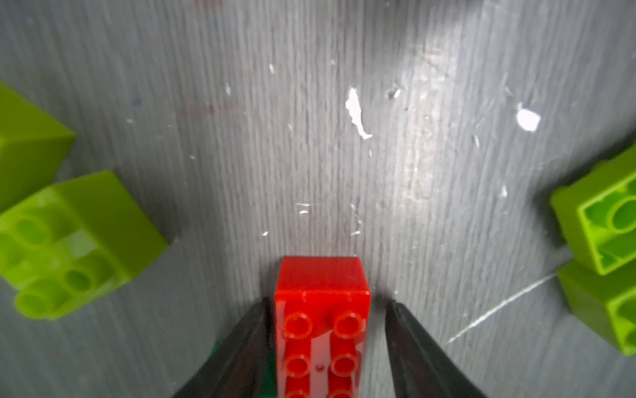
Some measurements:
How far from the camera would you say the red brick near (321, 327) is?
7.3 centimetres

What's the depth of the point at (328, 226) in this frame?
8.5 centimetres

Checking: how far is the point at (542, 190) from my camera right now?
8.5 centimetres

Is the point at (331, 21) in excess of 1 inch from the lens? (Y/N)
Y

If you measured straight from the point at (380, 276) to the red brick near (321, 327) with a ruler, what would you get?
3.3 centimetres

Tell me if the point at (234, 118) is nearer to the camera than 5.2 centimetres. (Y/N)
N

